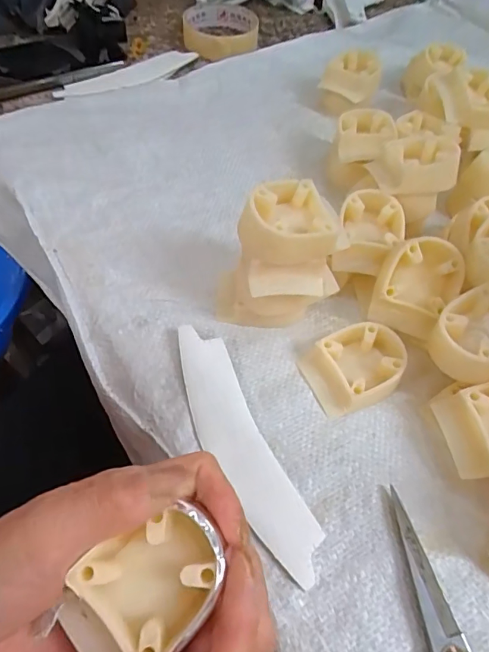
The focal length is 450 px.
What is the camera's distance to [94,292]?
1.020 ft

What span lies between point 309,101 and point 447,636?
458 millimetres

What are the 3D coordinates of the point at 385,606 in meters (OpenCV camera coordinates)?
(0.069, 0.138, 0.219)

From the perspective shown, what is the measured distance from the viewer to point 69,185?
0.36 metres

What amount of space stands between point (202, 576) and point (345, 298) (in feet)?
0.71

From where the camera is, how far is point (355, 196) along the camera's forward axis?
1.045 ft

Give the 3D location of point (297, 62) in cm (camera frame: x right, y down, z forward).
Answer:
(5.9, -29.5, 49.9)

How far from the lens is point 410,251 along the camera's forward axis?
0.28 meters

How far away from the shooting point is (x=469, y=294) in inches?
10.42

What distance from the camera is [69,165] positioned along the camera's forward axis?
365mm

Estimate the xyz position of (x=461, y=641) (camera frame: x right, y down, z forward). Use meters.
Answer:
(0.100, 0.146, 0.206)

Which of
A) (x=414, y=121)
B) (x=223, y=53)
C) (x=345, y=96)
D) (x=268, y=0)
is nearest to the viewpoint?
(x=414, y=121)

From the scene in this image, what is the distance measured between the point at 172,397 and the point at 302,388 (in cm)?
8.2

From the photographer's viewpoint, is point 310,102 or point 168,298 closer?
point 168,298

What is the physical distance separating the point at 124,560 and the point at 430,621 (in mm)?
147

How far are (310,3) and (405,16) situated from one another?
0.416 ft

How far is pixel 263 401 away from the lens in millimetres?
275

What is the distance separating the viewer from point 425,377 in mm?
293

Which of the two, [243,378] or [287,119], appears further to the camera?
[287,119]

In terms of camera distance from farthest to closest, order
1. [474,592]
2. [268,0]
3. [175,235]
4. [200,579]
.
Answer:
[268,0] → [175,235] → [474,592] → [200,579]

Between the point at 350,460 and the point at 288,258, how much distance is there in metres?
0.12

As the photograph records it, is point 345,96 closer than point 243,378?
No

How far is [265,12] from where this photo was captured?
1.919ft
